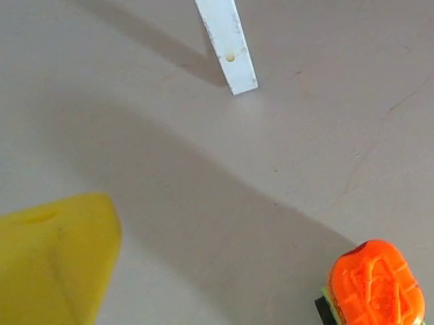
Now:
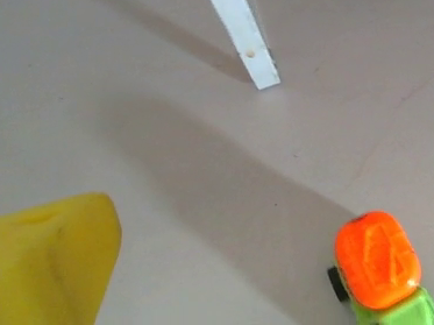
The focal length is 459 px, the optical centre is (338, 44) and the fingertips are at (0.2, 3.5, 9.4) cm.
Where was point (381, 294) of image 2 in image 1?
out of view
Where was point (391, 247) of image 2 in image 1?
[395, 283]
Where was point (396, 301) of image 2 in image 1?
out of view
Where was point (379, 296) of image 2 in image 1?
out of view
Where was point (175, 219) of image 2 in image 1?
[136, 243]
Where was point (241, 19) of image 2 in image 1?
[226, 20]
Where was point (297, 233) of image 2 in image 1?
[278, 258]
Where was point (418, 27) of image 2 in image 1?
[406, 30]
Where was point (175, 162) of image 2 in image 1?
[136, 176]
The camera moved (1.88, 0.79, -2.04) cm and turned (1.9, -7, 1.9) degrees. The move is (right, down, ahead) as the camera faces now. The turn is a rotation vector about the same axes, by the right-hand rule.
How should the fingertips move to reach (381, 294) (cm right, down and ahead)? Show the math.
Same point in image 1: out of view, so can't triangulate
Depth by eye ~ 14.8 cm
Right of the camera = (x - centre x) * depth / focal length = (381 - 338) * 14.8 / 459 = 1.4 cm
Down from the camera = (y - centre y) * depth / focal length = (294 - 44) * 14.8 / 459 = 8.1 cm
Offset = (right, down, depth) - fingertips = (1.4, 8.1, 14.8) - (0.2, 3.5, 9.4) = (1.2, 4.6, 5.4) cm
Is that point where the fingertips would close? no
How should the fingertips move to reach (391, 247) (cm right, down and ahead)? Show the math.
Same point in image 1: (395, 283)
Lens distortion: small
Corrected for the turn = (395, 283) rotated by (-1.9, 7, -1.9) degrees = (463, 306)
Shift in x = 463 - 391 = 72 px
Pixels from centre = 463 - 338 = 125 px
Depth = (focal length * move right - pixels from centre * move ahead) / shift = (459 * 1.88 - 125 * (-2.04)) / 72 = (862.92 - (-255)) / 72 = 1117.92 / 72 = 15.5 cm
Right of the camera = (x - centre x) * depth / focal length = (391 - 338) * 15.5 / 459 = 1.8 cm
Down from the camera = (y - centre y) * depth / focal length = (247 - 44) * 15.5 / 459 = 6.9 cm
Offset = (right, down, depth) - fingertips = (1.8, 6.9, 15.5) - (0.2, 3.5, 9.4) = (1.6, 3.4, 6.1) cm
Is that point where the fingertips would close? no
